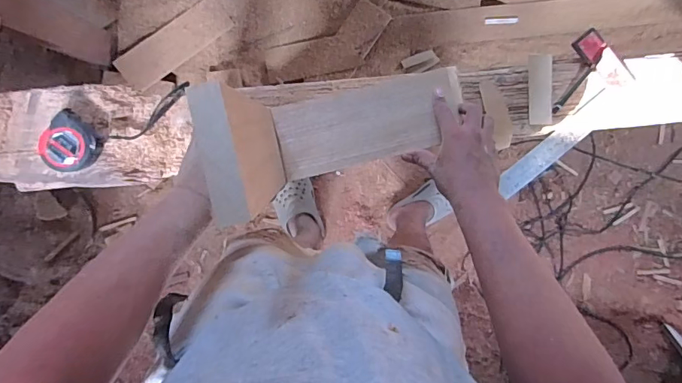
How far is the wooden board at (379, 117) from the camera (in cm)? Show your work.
Edge pixels: (278, 144), (462, 98)
Real size ≈ 27.8 cm
Apparent size = √((462 − 278)² + (144 − 98)²) = 190 px
Focal length ≈ 440 px
Distance = focal length × real size ÷ apparent size = 440 × 27.8 ÷ 190 = 64.4 cm
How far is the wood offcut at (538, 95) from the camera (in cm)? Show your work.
Edge pixels: (540, 54), (539, 126)
Real size ≈ 11.3 cm
Apparent size = √((540 − 539)² + (126 − 54)²) = 72 px
Distance = focal length × real size ÷ apparent size = 440 × 11.3 ÷ 72 = 69.1 cm
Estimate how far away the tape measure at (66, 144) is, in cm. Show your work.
Edge pixels: (47, 126), (94, 163)
Real size ≈ 7.8 cm
Apparent size = √((94 − 47)² + (163 − 126)²) = 60 px
Distance = focal length × real size ÷ apparent size = 440 × 7.8 ÷ 60 = 57.2 cm
